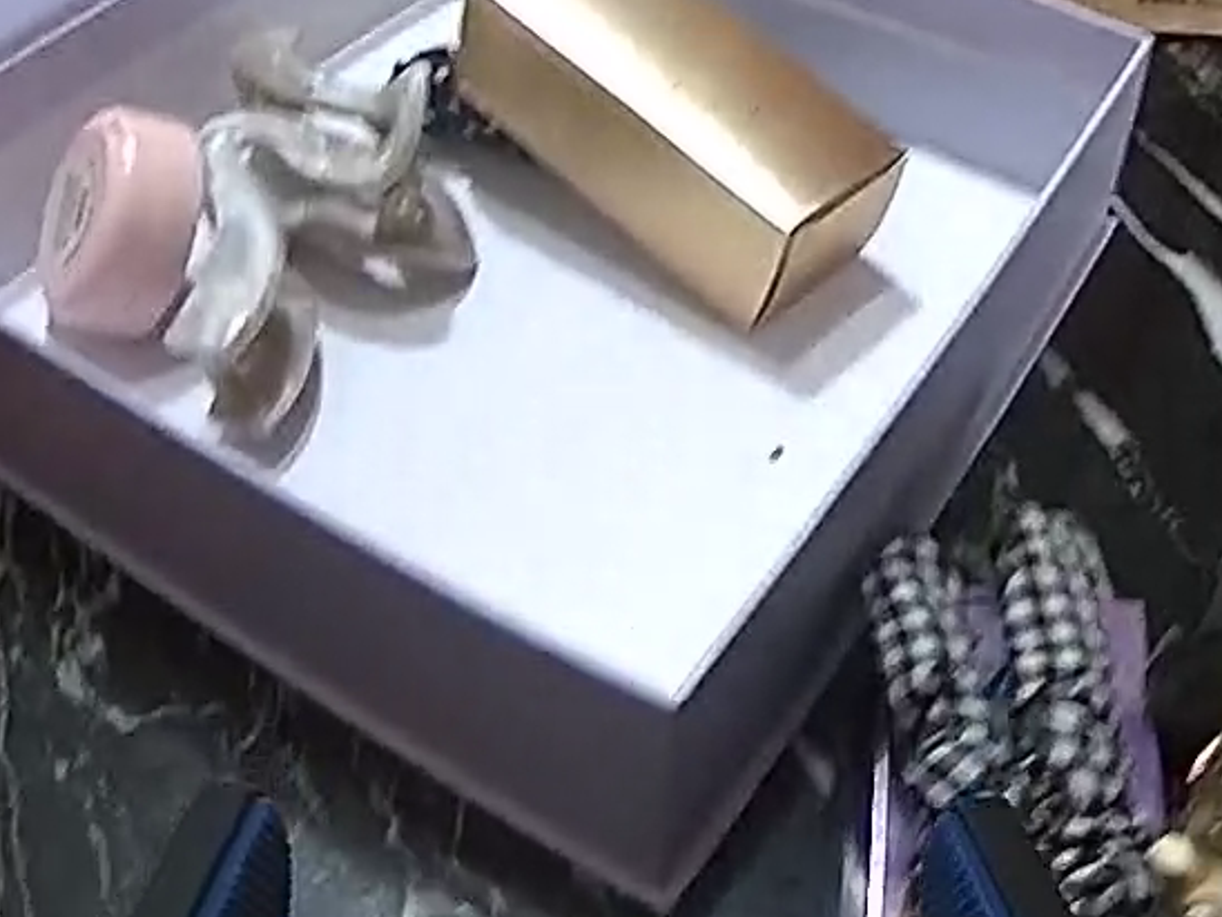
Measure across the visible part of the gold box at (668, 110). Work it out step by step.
True span ≈ 5.6 cm
Endpoints: (589, 208), (743, 20)
Span in pixels = √((743 − 589)² + (208 − 20)²) = 243 px
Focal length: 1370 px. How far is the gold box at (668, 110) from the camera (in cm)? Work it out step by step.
Depth = focal length × true span / span in pixels = 1370 × 5.6 / 243 = 31.6 cm
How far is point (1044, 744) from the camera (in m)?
0.190
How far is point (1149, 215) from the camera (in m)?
0.344
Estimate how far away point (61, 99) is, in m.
0.307
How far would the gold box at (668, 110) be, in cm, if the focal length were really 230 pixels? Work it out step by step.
Depth = focal length × true span / span in pixels = 230 × 5.6 / 243 = 5.3 cm
